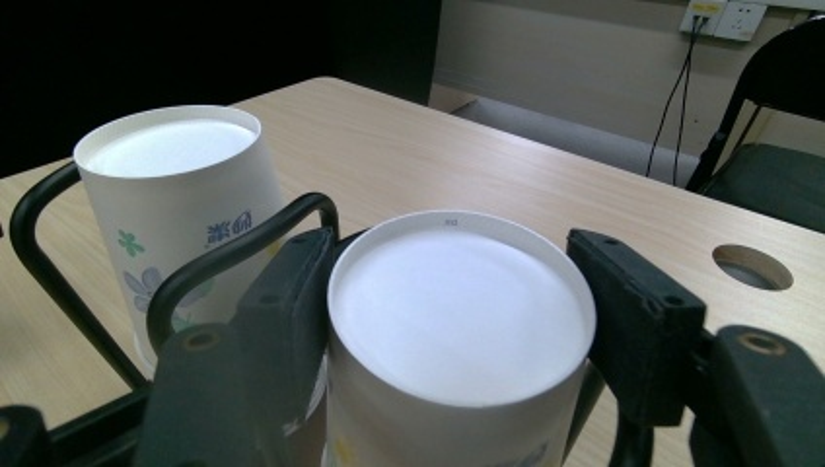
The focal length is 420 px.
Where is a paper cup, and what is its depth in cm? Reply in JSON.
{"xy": [462, 310], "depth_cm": 8.0}
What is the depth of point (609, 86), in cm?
134.3
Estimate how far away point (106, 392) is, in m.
0.22
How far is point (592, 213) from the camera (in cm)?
35.7
